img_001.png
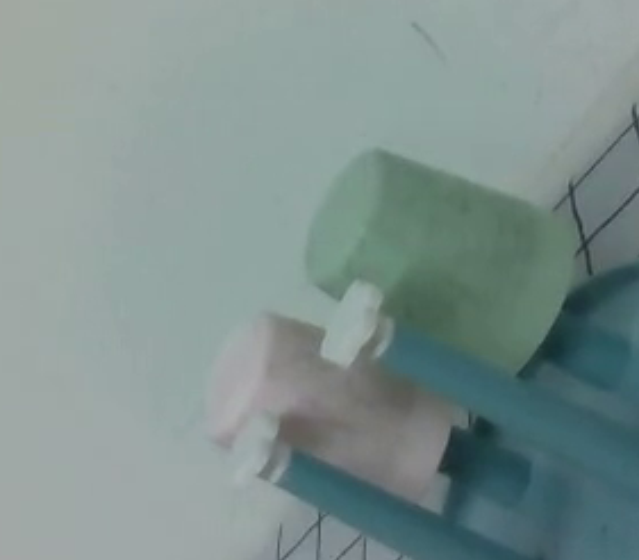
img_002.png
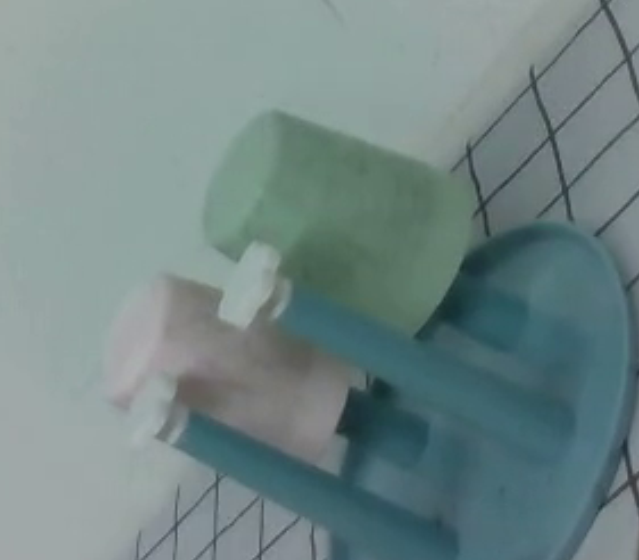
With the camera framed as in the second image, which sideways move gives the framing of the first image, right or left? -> Left
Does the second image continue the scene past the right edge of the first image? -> Yes
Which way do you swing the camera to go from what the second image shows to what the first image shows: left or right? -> Left
